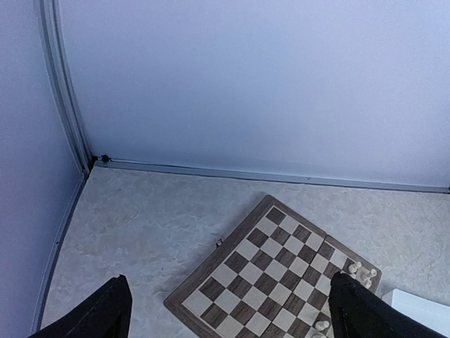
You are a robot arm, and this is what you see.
In the pointing direction, the distance still to close between the jaws and the board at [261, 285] is 18.2 cm.
I need to move sideways to line up with the board, and the move is 5.7 cm right.
